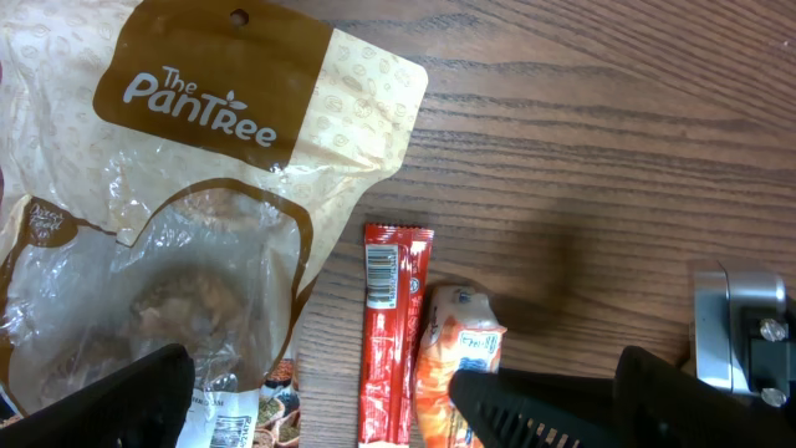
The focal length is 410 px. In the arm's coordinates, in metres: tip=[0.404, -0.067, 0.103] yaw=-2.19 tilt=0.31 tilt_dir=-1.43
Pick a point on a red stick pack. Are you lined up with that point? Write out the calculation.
Red stick pack: at (396, 244)
Going straight down, the gripper lands at: (345, 240)
Error right in the picture ≈ 0.023 m
Error up in the picture ≈ -0.001 m
Picture right, in the arm's axes = (cos(yaw), sin(yaw)) = (cos(-2.19), sin(-2.19)) = (-0.580, -0.814)
Picture up, in the arm's axes = (-sin(yaw), cos(yaw)) = (0.814, -0.580)
Move = error right × picture right + error up × picture up = 0.023 × (-0.580, -0.814) + (-0.001) × (0.814, -0.580) = (-0.014, -0.018) m
Goal = tip + move = (0.404, -0.067) + (-0.014, -0.018) = (0.390, -0.085) m
Length of the move = √((-0.014)² + (-0.018)²) = 0.023 m
Lined up (within 0.02 m)? 0.023 ≥ 0.02, so no
